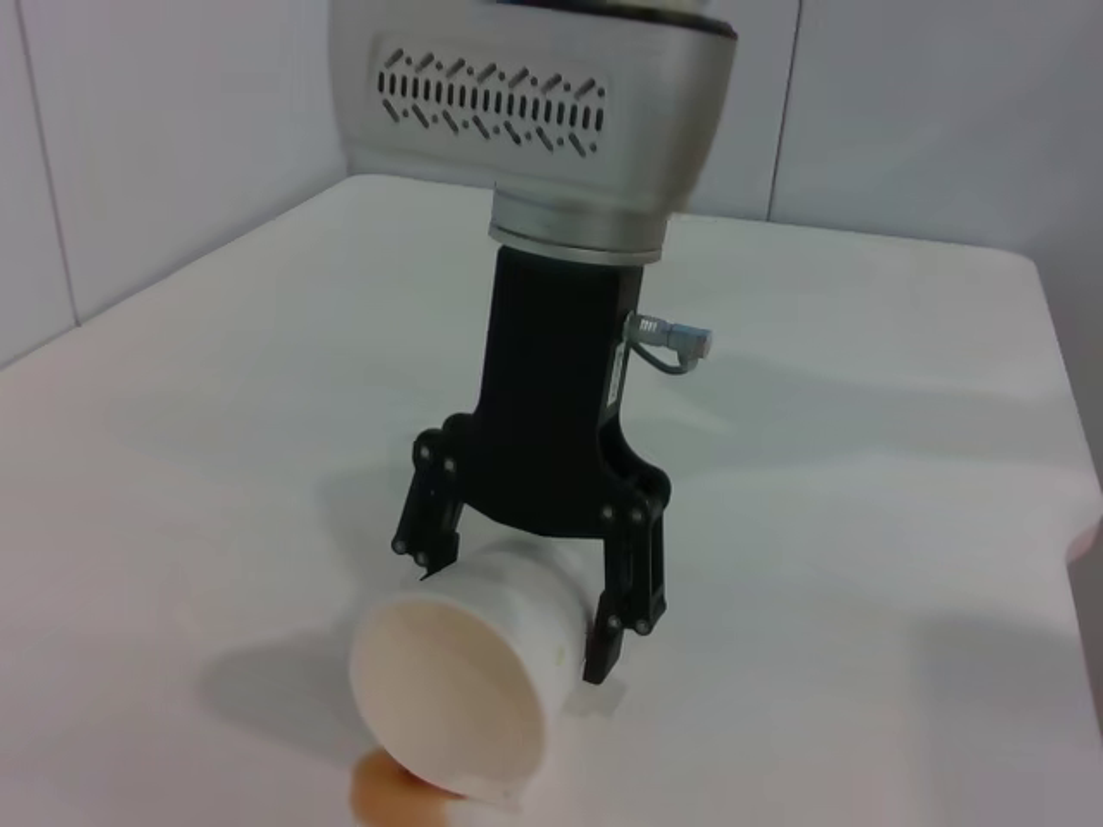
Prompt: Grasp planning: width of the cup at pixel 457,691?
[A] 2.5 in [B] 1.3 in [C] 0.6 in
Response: A

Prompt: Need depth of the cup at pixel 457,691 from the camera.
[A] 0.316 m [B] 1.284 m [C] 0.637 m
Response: A

